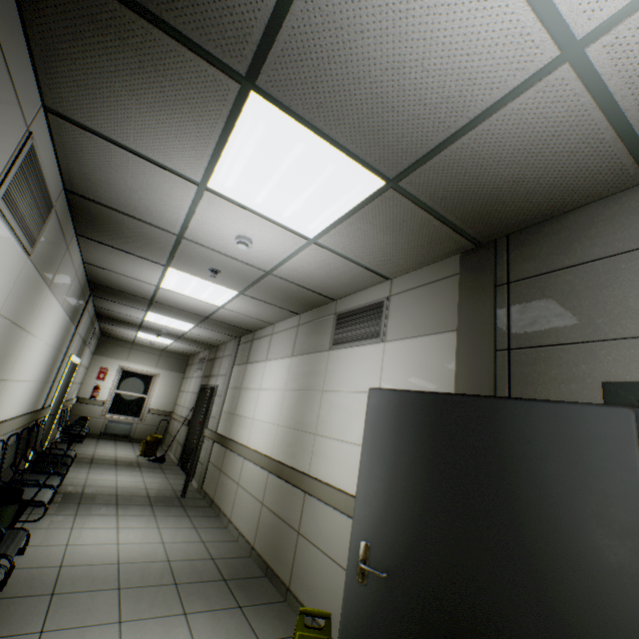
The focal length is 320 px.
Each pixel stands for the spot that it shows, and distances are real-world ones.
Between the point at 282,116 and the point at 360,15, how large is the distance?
0.62 m

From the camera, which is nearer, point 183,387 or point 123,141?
point 123,141

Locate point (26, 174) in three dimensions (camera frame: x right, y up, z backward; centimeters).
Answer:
(-188, 93, -205)

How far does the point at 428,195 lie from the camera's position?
213 cm

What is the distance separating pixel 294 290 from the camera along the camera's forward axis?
412 centimetres

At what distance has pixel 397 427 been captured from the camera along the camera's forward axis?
2.16 m

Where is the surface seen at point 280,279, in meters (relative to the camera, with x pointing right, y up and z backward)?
(-0.48, 0.49, -3.86)

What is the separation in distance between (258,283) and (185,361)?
31.6 feet

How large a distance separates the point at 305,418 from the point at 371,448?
1876 mm

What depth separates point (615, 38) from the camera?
3.94 feet

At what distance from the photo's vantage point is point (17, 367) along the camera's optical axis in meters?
3.36

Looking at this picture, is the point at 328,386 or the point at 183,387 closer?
the point at 328,386

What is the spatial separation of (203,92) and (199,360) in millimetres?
9885

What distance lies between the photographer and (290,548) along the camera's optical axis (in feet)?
11.3

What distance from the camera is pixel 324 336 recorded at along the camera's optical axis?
4.20 meters

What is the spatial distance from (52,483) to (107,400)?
7.93m

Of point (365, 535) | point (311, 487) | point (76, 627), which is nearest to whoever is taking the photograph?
point (365, 535)

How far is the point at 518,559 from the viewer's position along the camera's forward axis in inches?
60.6

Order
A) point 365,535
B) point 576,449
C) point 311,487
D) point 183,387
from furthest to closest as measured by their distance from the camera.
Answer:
point 183,387 → point 311,487 → point 365,535 → point 576,449

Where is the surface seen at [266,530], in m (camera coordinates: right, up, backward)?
(-0.66, -2.62, -3.96)

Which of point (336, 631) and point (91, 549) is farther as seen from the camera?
point (91, 549)

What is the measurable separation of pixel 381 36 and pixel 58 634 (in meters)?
4.15

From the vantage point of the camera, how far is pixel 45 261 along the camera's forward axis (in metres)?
3.03
